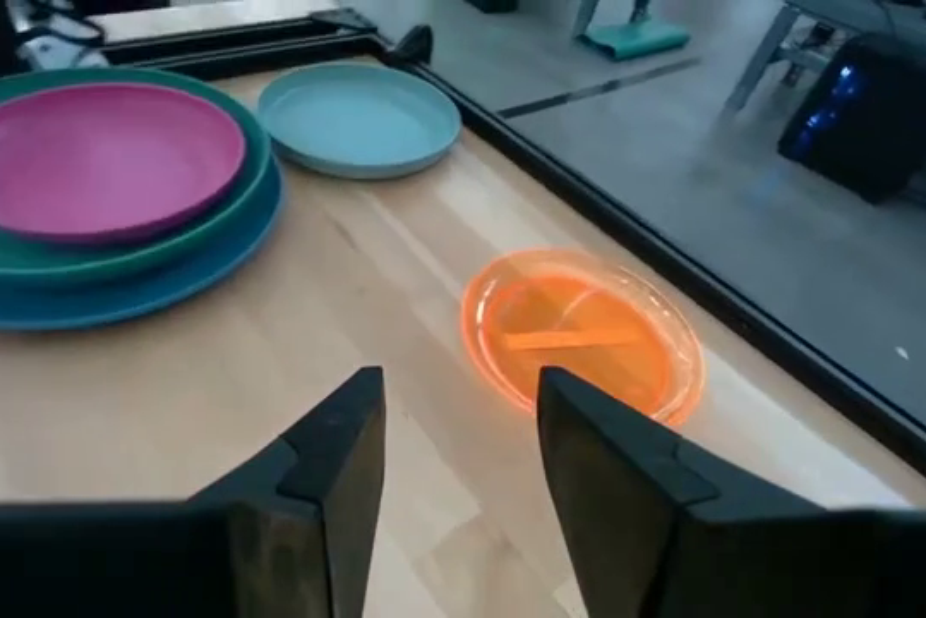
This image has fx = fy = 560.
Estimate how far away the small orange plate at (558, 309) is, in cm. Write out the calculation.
Physical size ≈ 16.2 cm
Edge pixels: (462, 321), (699, 346)
Size in pixels = √((699 − 462)² + (346 − 321)²) = 238 px
Depth = focal length × physical size / size in pixels = 560 × 16.2 / 238 = 38.1 cm
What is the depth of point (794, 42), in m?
3.11
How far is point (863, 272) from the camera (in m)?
2.10
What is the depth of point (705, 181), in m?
2.41
